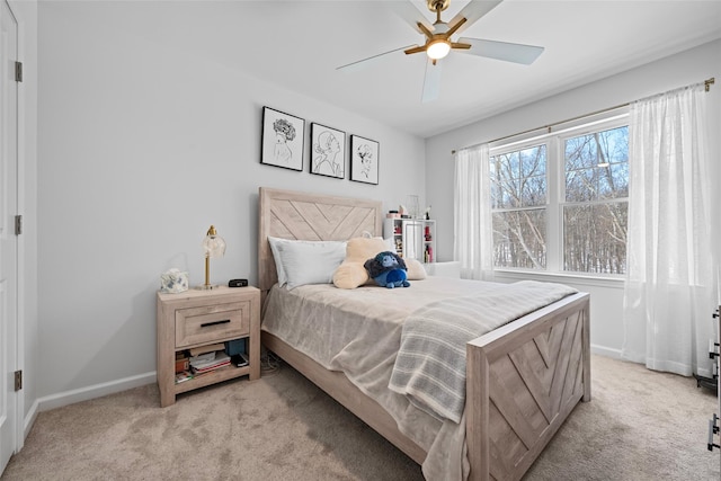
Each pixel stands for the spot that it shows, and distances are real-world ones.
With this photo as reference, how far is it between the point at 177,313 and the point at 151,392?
683 mm

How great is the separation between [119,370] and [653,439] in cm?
334

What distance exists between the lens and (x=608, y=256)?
2871 millimetres

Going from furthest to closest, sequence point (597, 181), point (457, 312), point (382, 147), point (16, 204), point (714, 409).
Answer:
point (382, 147)
point (597, 181)
point (714, 409)
point (16, 204)
point (457, 312)

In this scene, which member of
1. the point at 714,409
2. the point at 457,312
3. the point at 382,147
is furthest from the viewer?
the point at 382,147

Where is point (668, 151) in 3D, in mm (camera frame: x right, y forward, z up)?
(2500, 2416, 722)

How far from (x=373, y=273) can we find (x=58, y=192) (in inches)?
86.2

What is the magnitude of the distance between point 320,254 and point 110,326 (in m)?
1.58

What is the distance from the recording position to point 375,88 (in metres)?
2.99

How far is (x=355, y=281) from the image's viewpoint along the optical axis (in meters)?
2.28

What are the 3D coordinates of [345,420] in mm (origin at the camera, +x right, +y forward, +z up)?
(-90, 1753, -1061)

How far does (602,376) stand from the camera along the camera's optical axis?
2332mm

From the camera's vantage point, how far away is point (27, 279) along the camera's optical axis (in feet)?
5.71

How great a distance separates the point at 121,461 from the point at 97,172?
1791 millimetres

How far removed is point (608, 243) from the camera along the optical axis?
288cm

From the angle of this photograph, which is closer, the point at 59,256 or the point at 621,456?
the point at 621,456

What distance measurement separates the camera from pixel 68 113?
198cm

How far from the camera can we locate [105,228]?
6.85ft

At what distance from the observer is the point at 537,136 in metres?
3.27

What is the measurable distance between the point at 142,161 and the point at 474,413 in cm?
265

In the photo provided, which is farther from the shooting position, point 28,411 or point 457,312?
point 28,411

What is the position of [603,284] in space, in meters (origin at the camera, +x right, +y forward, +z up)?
(2.31, 2.83, -0.42)

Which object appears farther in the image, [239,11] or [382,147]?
[382,147]
